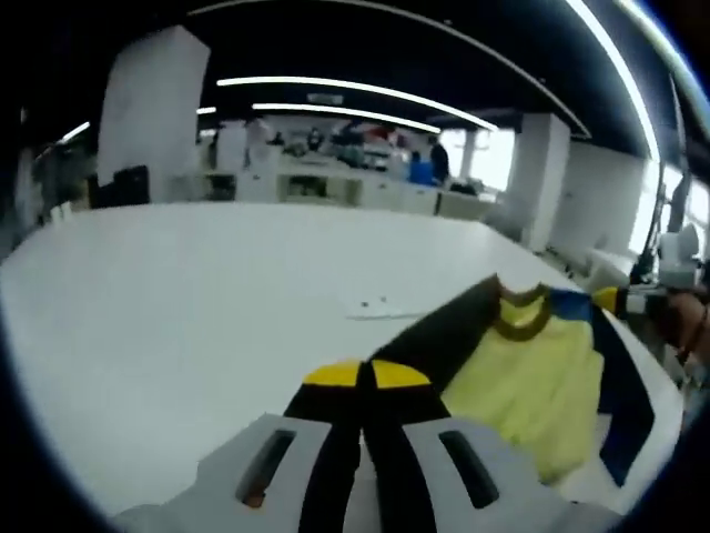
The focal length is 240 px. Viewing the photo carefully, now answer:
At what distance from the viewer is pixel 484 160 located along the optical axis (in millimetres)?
4648

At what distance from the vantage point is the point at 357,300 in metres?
0.35

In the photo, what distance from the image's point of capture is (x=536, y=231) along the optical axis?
339.5cm

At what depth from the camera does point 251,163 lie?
1.80m

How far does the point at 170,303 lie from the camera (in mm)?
249

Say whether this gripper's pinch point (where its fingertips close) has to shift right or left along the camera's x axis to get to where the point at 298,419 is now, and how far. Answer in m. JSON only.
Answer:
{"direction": "left", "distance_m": 0.019}

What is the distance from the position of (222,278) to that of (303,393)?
32.8 cm

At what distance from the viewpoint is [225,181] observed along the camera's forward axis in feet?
9.74

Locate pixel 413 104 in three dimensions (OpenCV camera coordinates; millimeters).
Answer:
(1246, -3916, 4910)

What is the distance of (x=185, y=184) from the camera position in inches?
72.64

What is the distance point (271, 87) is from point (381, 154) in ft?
10.25

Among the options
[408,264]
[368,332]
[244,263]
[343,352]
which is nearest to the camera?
[343,352]

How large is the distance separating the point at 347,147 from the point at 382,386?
19.482ft

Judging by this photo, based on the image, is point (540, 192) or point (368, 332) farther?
point (540, 192)

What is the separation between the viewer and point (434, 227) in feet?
2.59

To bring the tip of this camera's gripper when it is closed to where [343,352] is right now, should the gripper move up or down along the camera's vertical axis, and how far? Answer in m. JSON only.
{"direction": "down", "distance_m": 0.052}

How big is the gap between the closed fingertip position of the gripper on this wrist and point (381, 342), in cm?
15.9

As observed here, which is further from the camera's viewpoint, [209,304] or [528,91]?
[528,91]

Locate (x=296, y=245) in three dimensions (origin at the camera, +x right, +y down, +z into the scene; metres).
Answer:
(-0.142, -0.031, 0.487)

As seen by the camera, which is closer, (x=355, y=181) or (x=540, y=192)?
(x=355, y=181)

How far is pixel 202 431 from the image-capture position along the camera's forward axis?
4.85 inches

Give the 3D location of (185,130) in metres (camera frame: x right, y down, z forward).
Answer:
(-2.044, -1.495, 1.810)

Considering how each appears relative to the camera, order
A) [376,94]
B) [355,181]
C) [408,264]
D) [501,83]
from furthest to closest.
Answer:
[376,94], [501,83], [355,181], [408,264]

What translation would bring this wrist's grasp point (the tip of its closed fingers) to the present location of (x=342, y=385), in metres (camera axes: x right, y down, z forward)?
(-0.006, 0.001, -0.038)

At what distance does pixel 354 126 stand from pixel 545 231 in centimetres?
491.5

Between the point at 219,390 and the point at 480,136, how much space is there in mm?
6256

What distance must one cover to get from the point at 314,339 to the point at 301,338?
0.02 meters
